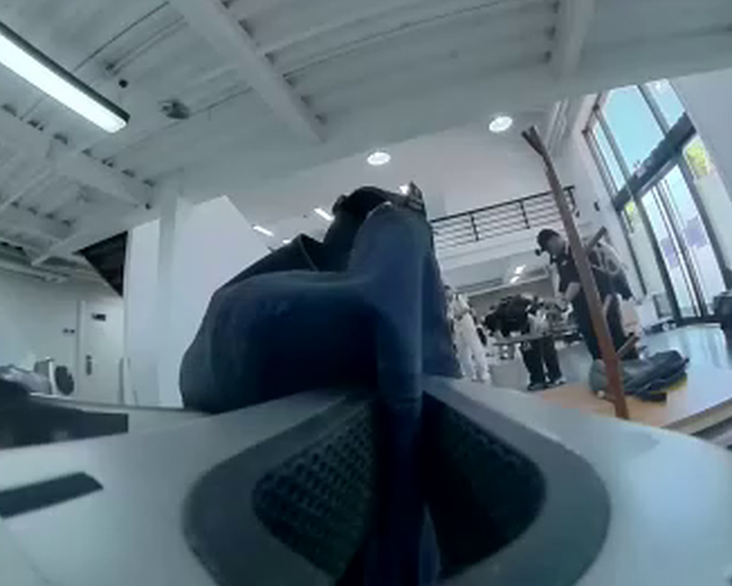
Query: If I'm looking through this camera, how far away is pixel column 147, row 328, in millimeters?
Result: 3168 mm.
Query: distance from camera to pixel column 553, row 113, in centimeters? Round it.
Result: 565 cm.
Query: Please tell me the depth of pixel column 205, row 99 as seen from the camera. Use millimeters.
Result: 2028 mm.
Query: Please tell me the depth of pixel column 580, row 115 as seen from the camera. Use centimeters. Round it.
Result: 551 cm.
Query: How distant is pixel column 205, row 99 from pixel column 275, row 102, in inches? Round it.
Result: 22 in.
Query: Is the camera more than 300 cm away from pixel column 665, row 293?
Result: Yes.
